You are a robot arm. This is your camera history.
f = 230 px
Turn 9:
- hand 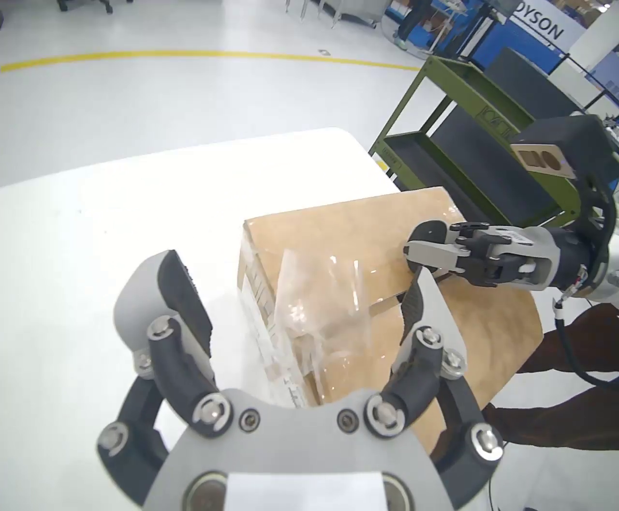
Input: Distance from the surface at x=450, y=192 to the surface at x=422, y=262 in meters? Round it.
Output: 1.0m
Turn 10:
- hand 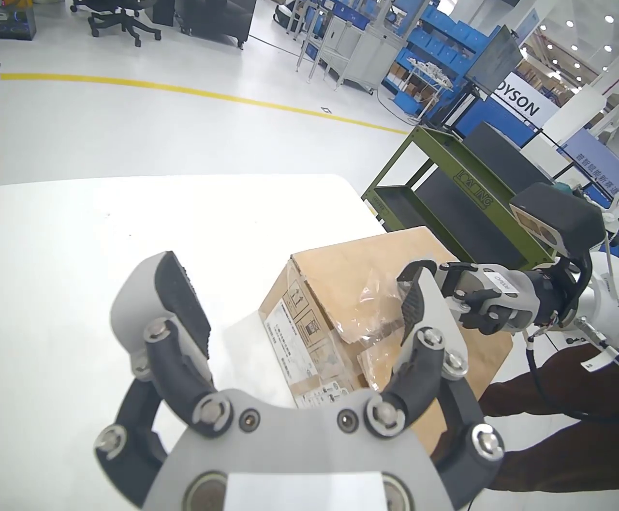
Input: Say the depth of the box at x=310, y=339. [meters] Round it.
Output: 0.3m
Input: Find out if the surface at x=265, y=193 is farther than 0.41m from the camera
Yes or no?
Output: yes
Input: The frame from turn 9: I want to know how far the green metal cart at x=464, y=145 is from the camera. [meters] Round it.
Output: 1.2m
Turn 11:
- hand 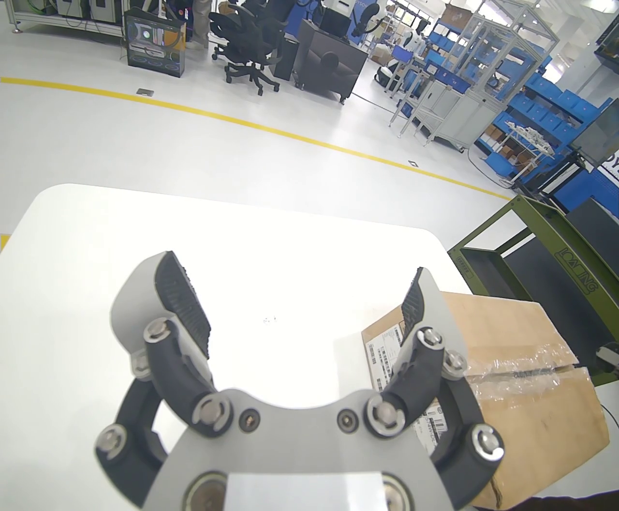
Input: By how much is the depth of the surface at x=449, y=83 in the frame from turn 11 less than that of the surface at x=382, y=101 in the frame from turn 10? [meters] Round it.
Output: 1.5m
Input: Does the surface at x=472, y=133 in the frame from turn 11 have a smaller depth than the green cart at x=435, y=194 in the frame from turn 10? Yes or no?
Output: no
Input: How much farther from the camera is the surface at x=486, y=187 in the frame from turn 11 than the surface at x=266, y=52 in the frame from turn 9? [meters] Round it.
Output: 1.4m
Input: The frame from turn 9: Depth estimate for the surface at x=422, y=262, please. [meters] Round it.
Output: 0.2m
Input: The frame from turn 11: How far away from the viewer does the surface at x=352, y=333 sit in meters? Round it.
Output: 0.4m
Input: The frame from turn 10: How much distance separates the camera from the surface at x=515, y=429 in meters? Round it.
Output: 1.2m
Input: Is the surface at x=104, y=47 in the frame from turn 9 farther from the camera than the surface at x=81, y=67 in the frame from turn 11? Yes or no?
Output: no
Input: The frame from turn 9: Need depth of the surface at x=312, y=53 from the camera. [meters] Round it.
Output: 2.4m
